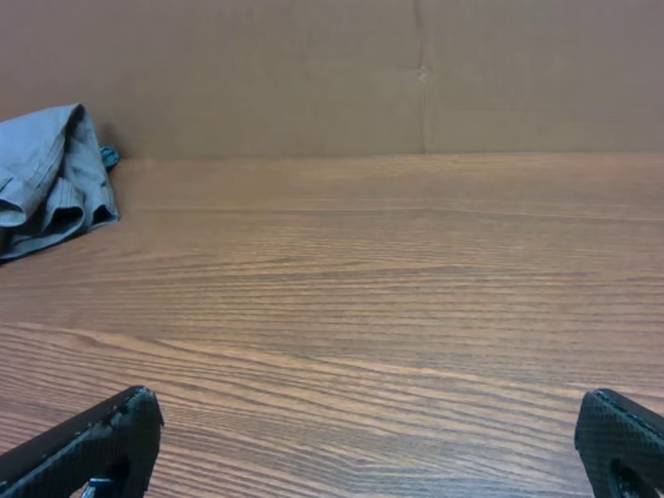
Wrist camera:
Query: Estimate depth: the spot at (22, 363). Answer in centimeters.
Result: 38.8 cm
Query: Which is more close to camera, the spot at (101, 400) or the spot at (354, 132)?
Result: the spot at (101, 400)
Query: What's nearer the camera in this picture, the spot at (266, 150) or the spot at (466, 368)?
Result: the spot at (466, 368)
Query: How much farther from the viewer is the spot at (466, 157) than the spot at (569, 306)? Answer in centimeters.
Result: 25.2 cm
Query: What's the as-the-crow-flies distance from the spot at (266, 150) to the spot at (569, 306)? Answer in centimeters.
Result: 49.2 cm
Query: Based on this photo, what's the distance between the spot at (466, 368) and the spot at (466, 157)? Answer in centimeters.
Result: 35.9 cm
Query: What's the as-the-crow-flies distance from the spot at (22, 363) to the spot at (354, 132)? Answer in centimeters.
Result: 45.2 cm
